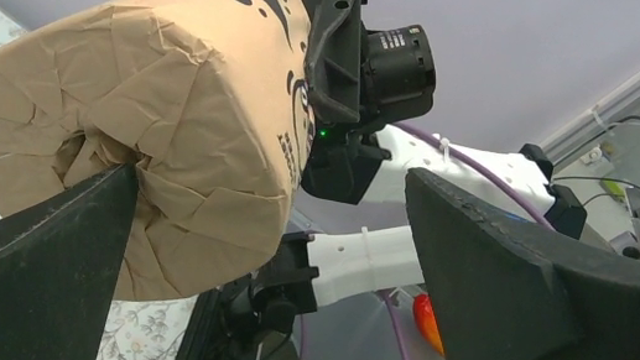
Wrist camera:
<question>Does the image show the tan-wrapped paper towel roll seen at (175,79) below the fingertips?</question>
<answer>No.</answer>
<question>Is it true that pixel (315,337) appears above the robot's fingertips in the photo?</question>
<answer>No.</answer>
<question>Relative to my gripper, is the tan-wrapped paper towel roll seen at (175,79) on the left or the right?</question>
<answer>Left!</answer>
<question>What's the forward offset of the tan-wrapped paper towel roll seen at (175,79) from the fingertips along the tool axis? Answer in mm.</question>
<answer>I'd say 6 mm.</answer>
